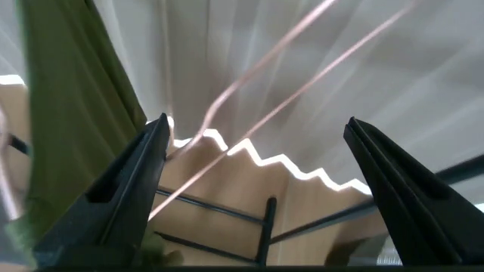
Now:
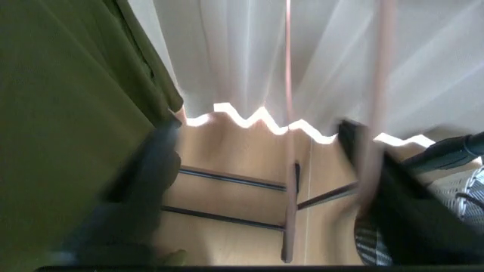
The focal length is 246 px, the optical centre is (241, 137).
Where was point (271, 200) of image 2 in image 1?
[247, 232]
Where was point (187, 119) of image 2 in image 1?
[175, 140]
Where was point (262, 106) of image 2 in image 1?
[247, 138]
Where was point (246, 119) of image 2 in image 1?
[231, 147]
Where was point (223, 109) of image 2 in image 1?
[210, 135]
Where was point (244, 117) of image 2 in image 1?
[229, 145]
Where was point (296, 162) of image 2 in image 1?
[274, 197]
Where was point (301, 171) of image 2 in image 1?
[277, 206]
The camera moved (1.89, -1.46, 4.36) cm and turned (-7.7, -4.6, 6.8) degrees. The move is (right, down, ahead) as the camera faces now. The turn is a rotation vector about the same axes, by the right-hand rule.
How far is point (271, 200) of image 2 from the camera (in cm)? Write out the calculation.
In image 1: (247, 232)
Lens distortion: small
Without the rotation = (247, 232) rotated by (7.7, 4.6, -6.8) degrees = (275, 194)
Shift in y = 194 - 200 = -6 px, too small to triangulate
Depth by eye: about 95.8 cm
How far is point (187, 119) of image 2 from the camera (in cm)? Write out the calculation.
In image 1: (175, 140)
Lens distortion: small
Without the rotation = (175, 140) rotated by (7.7, 4.6, -6.8) degrees = (194, 114)
Shift in x = 194 - 187 = 7 px, too small to triangulate
Depth by eye: about 102.8 cm
